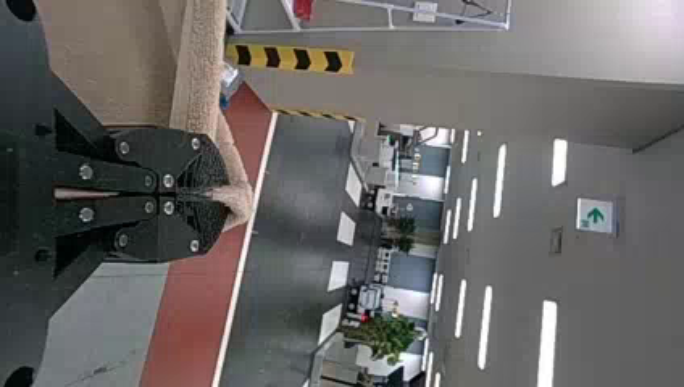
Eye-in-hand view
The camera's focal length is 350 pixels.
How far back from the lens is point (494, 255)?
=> 5.75 metres.
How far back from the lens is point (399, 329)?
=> 8.44 metres.
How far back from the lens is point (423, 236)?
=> 13.22 metres.
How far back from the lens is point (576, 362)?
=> 2.75 metres.
